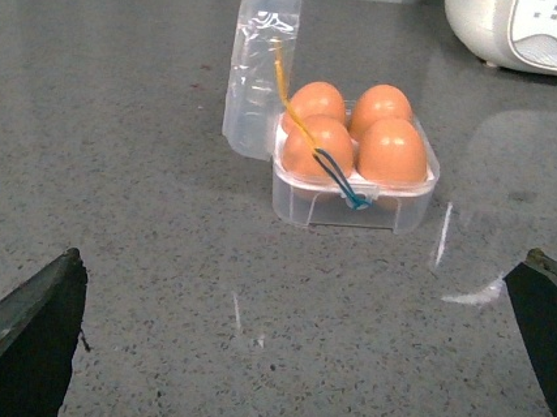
The side offset from the fingertips to the box at [356, 201] works out to 5.2 cm right.
To be level with the box at [356, 201], the gripper must still advance 16.9 cm.
